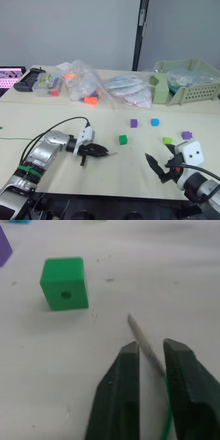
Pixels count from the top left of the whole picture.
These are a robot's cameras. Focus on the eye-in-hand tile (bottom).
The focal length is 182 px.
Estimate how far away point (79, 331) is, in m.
0.129
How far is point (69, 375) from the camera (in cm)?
10.8
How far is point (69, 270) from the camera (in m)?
0.128
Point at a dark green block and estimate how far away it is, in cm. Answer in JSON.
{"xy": [64, 283], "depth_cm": 12.3}
